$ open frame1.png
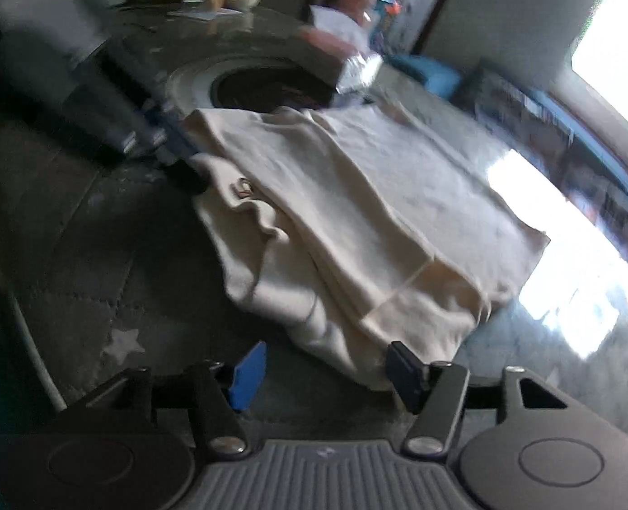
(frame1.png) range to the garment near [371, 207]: 247 mm.
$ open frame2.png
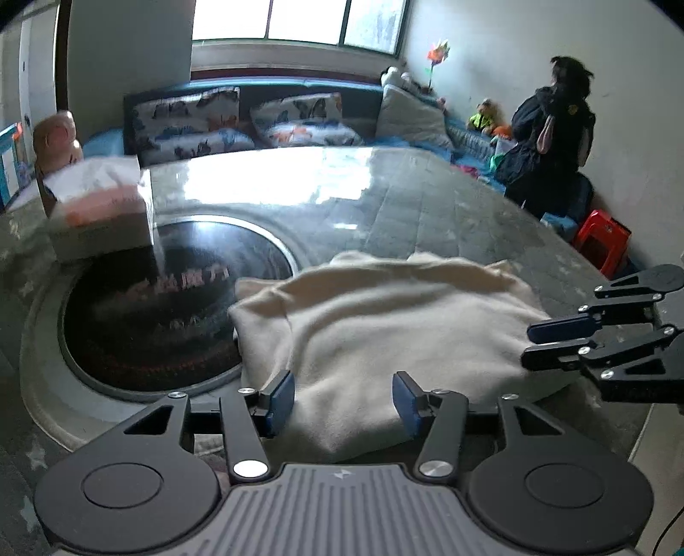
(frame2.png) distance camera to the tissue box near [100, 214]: 239 mm.
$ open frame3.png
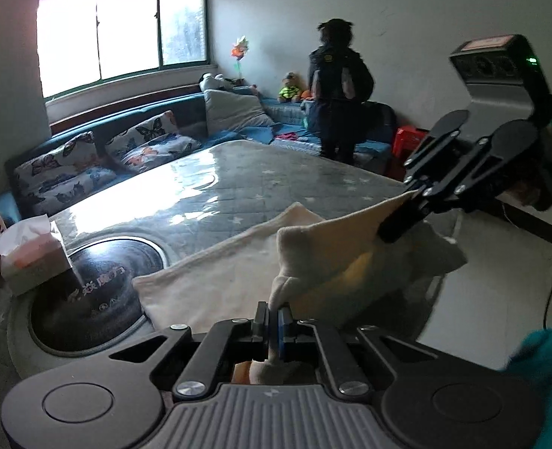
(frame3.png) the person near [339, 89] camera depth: 1333 mm.
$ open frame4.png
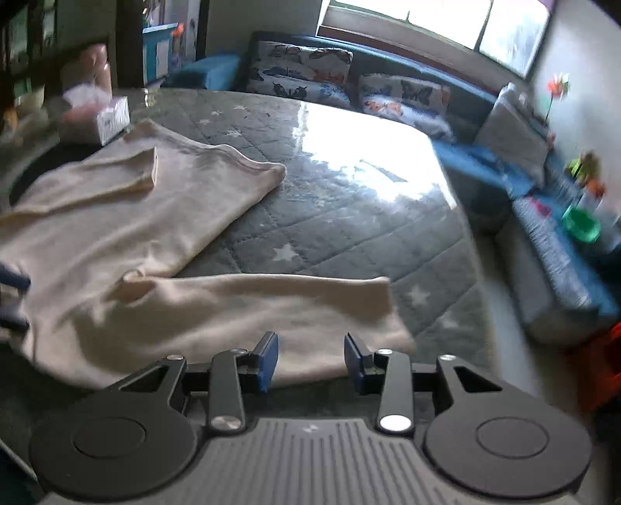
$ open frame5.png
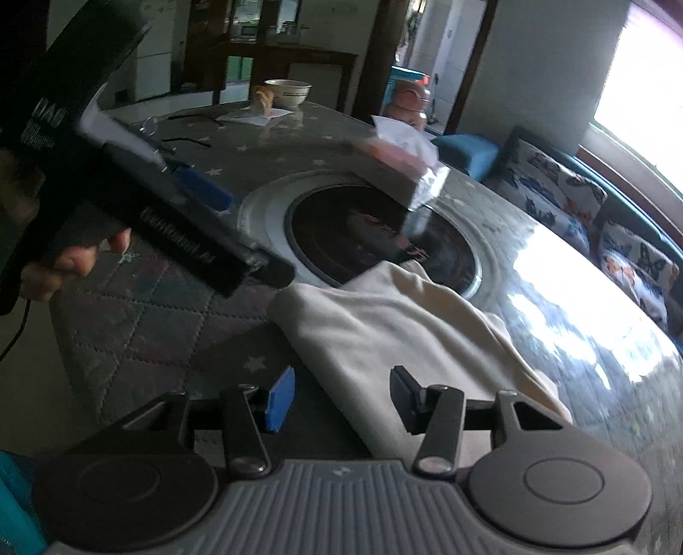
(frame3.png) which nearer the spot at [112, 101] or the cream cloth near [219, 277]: The cream cloth near [219, 277].
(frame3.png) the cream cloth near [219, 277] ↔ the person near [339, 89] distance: 1331 mm.
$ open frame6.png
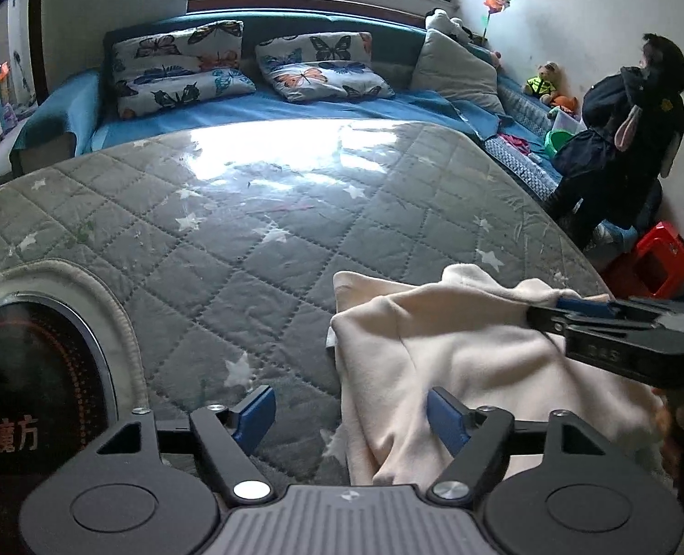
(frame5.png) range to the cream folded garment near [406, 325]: 239 mm.
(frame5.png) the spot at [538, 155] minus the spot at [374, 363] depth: 1166 mm.
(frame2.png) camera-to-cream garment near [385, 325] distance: 228 mm.
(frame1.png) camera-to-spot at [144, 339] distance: 155 mm.
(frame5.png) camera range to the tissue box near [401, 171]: 397 mm.
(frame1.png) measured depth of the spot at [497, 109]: 1440 mm.
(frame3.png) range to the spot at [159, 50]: 2417 mm.
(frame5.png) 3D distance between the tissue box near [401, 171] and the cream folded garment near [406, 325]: 248 mm.
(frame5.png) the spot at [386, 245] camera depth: 353 mm.
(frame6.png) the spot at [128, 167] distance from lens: 308 mm.
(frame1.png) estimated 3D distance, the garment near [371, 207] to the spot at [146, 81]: 178 mm.
